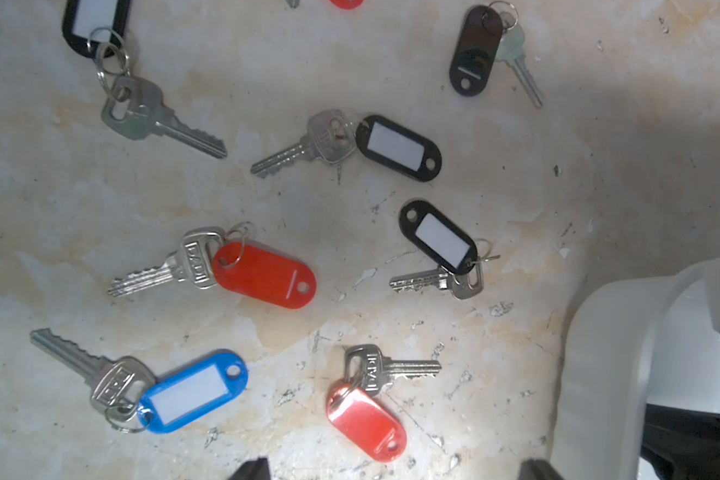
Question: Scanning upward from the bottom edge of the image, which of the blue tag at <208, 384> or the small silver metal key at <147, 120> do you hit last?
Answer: the small silver metal key

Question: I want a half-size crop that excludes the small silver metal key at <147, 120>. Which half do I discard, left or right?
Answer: left

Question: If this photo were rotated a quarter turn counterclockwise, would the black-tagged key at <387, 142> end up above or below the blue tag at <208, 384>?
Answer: above

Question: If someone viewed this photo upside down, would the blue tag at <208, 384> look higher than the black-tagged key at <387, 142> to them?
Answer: yes

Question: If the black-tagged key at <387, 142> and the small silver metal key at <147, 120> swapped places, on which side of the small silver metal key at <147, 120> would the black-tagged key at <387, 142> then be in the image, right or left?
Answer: left

